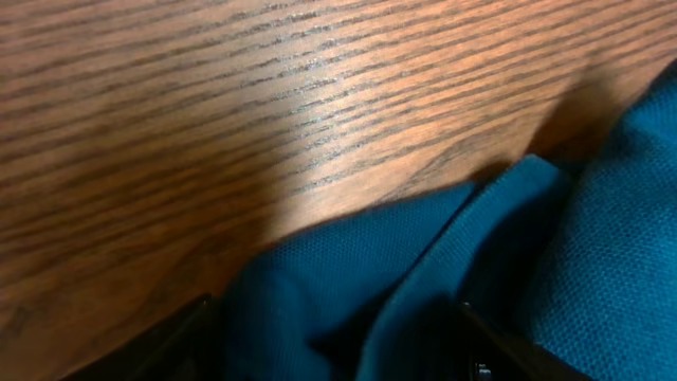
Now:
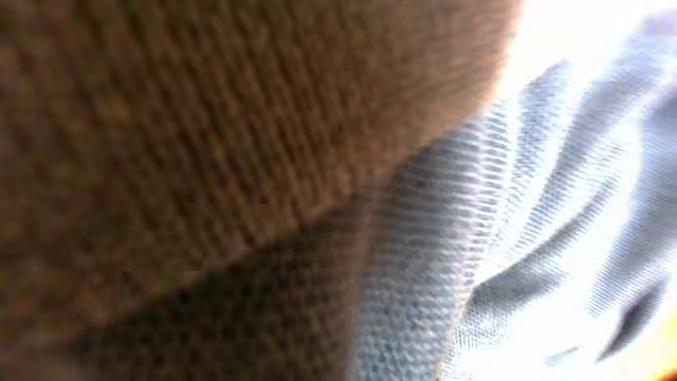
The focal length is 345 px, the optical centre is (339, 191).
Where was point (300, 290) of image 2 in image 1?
moved
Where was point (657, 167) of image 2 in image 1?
out of view
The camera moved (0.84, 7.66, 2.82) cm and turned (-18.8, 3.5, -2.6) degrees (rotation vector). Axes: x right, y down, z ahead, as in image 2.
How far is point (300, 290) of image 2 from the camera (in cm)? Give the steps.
Match in image 1: it moved, so can't triangulate
Estimated depth ≈ 6.0 cm
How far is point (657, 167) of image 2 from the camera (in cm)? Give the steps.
Match in image 1: out of view, so can't triangulate
Estimated depth ≈ 18.6 cm
